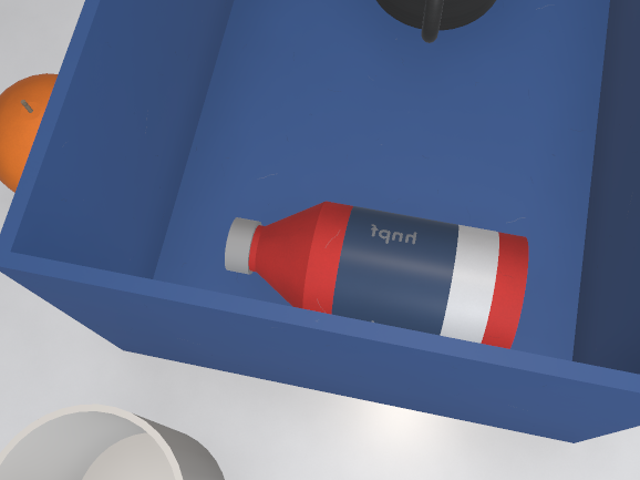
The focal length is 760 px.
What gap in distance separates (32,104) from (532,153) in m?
0.294

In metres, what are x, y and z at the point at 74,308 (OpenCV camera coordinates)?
(-0.109, 0.030, 0.336)

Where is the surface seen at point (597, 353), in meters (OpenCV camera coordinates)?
(0.139, 0.057, 0.377)

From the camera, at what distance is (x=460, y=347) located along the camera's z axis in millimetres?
263

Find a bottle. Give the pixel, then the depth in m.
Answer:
[390, 269], 0.380 m

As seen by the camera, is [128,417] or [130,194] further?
[130,194]

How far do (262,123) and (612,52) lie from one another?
22.1cm

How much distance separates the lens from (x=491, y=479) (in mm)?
409

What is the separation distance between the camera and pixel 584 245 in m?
0.446

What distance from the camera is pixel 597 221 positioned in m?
0.426

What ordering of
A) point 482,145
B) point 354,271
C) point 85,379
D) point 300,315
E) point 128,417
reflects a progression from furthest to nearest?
point 482,145
point 85,379
point 354,271
point 128,417
point 300,315

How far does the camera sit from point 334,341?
0.283m

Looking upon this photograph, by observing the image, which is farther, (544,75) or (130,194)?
(544,75)

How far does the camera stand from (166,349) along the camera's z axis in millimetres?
400

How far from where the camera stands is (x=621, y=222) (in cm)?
37.7

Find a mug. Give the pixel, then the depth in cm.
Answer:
(112,466), 41.7 cm

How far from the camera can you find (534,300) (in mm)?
437

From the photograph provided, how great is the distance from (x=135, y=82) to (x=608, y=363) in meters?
0.264

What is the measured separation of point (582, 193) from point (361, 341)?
24.3 centimetres
